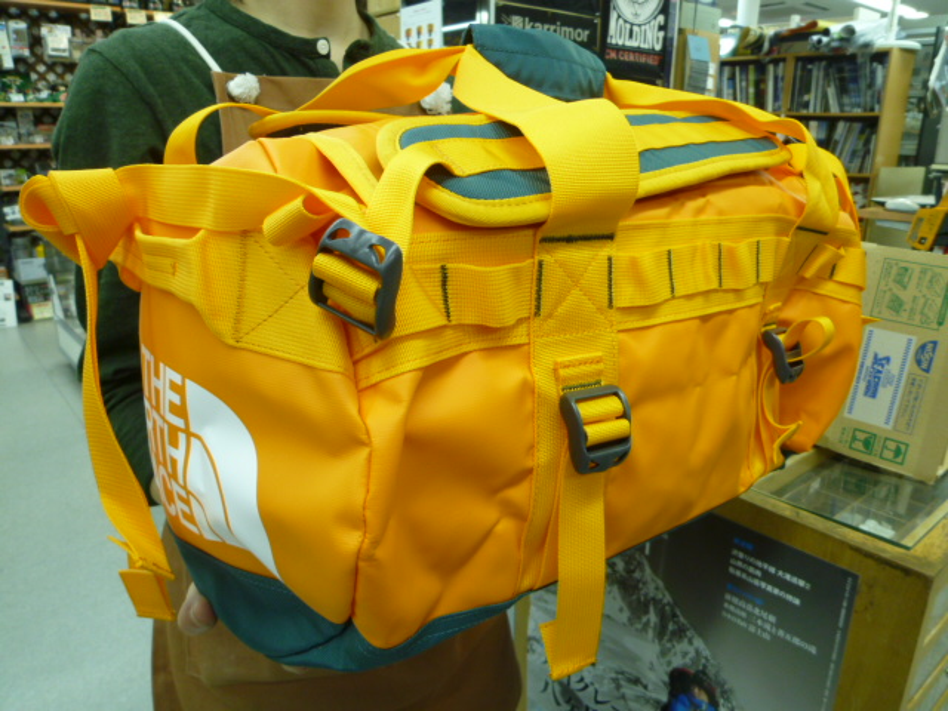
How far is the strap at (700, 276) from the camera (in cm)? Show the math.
Edges: (614, 282), (780, 258)
Real span ≈ 14.0 cm
Apparent span = √((780 − 614)² + (282 − 258)²) = 168 px
Focal length ≈ 680 px
Depth = focal length × real span ÷ apparent span = 680 × 14.0 ÷ 168 = 56.7 cm
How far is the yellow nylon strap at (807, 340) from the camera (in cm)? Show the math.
Edges: (784, 344), (835, 326)
Real span ≈ 4.9 cm
Apparent span = √((835 − 784)² + (344 − 326)²) = 54 px
Depth = focal length × real span ÷ apparent span = 680 × 4.9 ÷ 54 = 61.7 cm
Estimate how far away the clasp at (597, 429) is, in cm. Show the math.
Edges: (595, 386), (595, 473)
Real span ≈ 6.2 cm
Apparent span = 473 − 386 = 87 px
Depth = focal length × real span ÷ apparent span = 680 × 6.2 ÷ 87 = 48.5 cm
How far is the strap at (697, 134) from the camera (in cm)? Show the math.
Edges: (637, 145), (763, 134)
Real span ≈ 12.7 cm
Apparent span = √((763 − 637)² + (145 − 134)²) = 126 px
Depth = focal length × real span ÷ apparent span = 680 × 12.7 ÷ 126 = 68.5 cm
